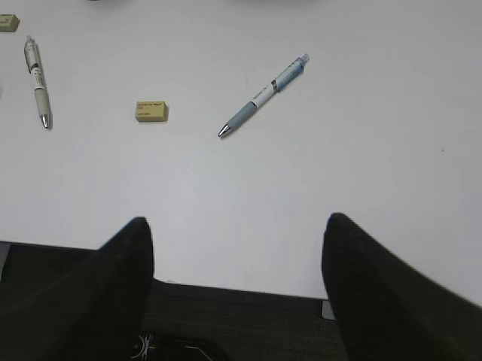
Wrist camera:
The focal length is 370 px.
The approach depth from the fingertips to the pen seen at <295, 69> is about 33.1 cm.
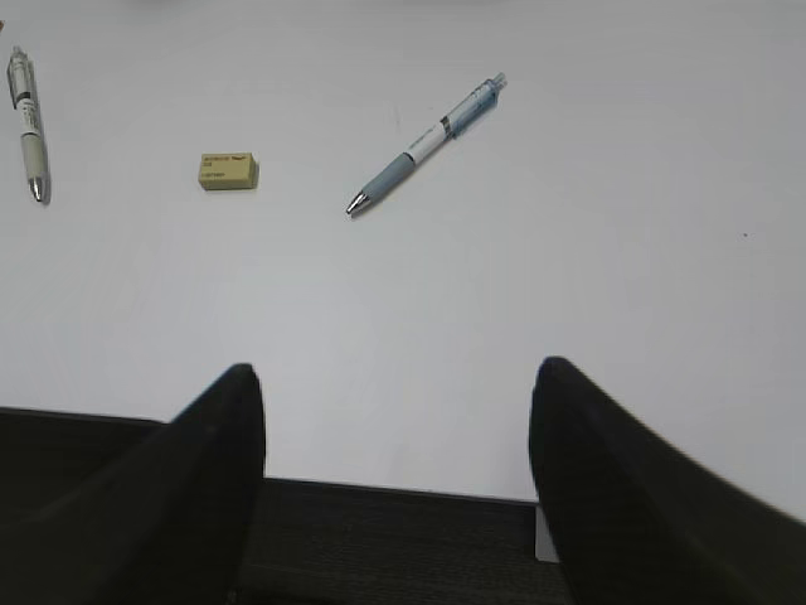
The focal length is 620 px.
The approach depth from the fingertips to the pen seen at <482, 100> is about 31.5 cm.
